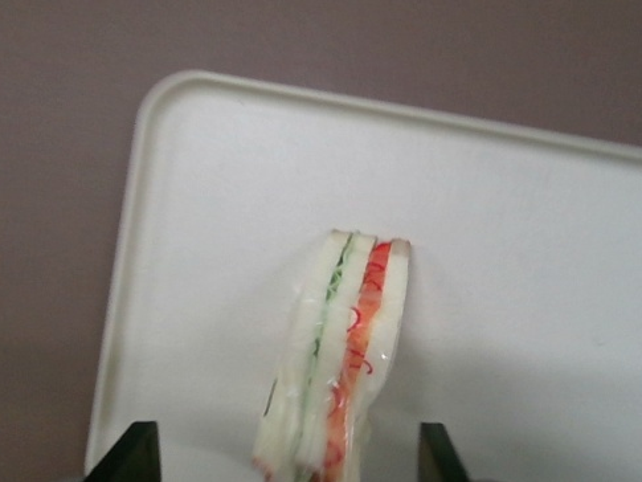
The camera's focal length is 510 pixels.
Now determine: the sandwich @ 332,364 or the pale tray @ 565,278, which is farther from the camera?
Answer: the pale tray
